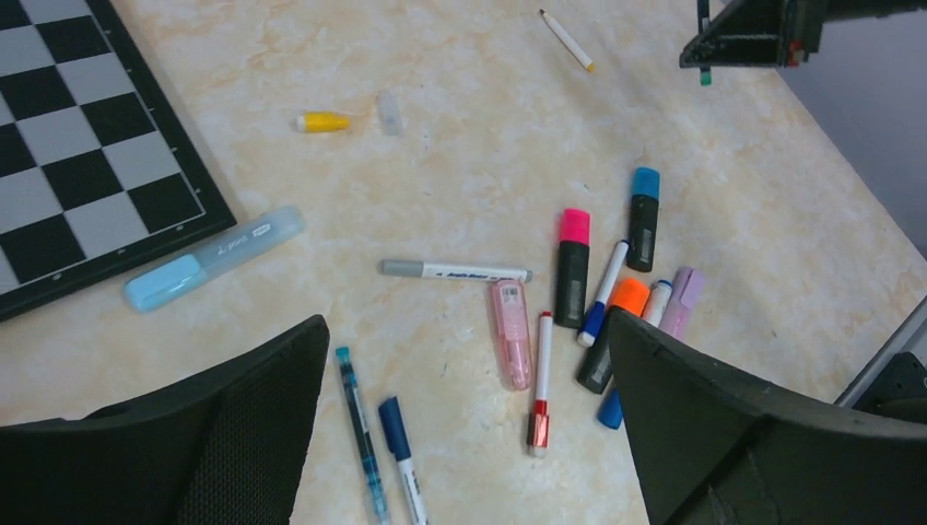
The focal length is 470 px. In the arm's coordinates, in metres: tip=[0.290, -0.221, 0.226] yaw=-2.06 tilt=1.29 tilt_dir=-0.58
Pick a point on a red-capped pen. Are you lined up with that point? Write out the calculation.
Red-capped pen: pixel (539, 423)
Going straight down, the gripper lands at: (390, 402)
Offset right in the image ≈ 0.110 m
Offset up in the image ≈ -0.011 m
Image right, in the arm's axes = (cos(yaw), sin(yaw)) = (cos(-2.06), sin(-2.06)) = (-0.470, -0.883)
Image up, in the arm's axes = (-sin(yaw), cos(yaw)) = (0.883, -0.470)
Move = offset right * image right + offset up * image up = 0.110 * (-0.470, -0.883) + (-0.011) * (0.883, -0.470) = (-0.061, -0.092) m
New position = tip + move = (0.290, -0.221) + (-0.061, -0.092) = (0.229, -0.313) m
Length of the move = sqrt((-0.061)^2 + (-0.092)^2) = 0.110 m
Lined up (within 0.02 m)? 0.110 >= 0.02, so no
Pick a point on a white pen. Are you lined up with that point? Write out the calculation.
White pen: pixel (403, 268)
Going straight down, the gripper lands at: (390, 402)
Offset right in the image ≈ 0.004 m
Offset up in the image ≈ 0.099 m
Image right, in the arm's axes = (cos(yaw), sin(yaw)) = (cos(-2.06), sin(-2.06)) = (-0.470, -0.883)
Image up, in the arm's axes = (-sin(yaw), cos(yaw)) = (0.883, -0.470)
Move = offset right * image right + offset up * image up = 0.004 * (-0.470, -0.883) + 0.099 * (0.883, -0.470) = (0.086, -0.050) m
New position = tip + move = (0.290, -0.221) + (0.086, -0.050) = (0.376, -0.271) m
Length of the move = sqrt(0.086^2 + (-0.050)^2) = 0.099 m
Lined up (within 0.02 m)? 0.099 >= 0.02, so no
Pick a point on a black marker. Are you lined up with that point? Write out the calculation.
Black marker: pixel (645, 190)
Going straight down, the gripper lands at: (390, 402)
Offset right in the image ≈ 0.229 m
Offset up in the image ≈ 0.202 m
Image right, in the arm's axes = (cos(yaw), sin(yaw)) = (cos(-2.06), sin(-2.06)) = (-0.470, -0.883)
Image up, in the arm's axes = (-sin(yaw), cos(yaw)) = (0.883, -0.470)
Move = offset right * image right + offset up * image up = 0.229 * (-0.470, -0.883) + 0.202 * (0.883, -0.470) = (0.071, -0.297) m
New position = tip + move = (0.290, -0.221) + (0.071, -0.297) = (0.361, -0.518) m
Length of the move = sqrt(0.071^2 + (-0.297)^2) = 0.305 m
Lined up (within 0.02 m)? 0.305 >= 0.02, so no
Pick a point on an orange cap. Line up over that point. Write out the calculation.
Orange cap: pixel (632, 292)
Going straight down, the gripper lands at: (390, 402)
Offset right in the image ≈ 0.201 m
Offset up in the image ≈ 0.097 m
Image right, in the arm's axes = (cos(yaw), sin(yaw)) = (cos(-2.06), sin(-2.06)) = (-0.470, -0.883)
Image up, in the arm's axes = (-sin(yaw), cos(yaw)) = (0.883, -0.470)
Move = offset right * image right + offset up * image up = 0.201 * (-0.470, -0.883) + 0.097 * (0.883, -0.470) = (-0.009, -0.223) m
New position = tip + move = (0.290, -0.221) + (-0.009, -0.223) = (0.281, -0.444) m
Length of the move = sqrt((-0.009)^2 + (-0.223)^2) = 0.223 m
Lined up to begin with (within 0.02 m)? 0.223 >= 0.02, so no
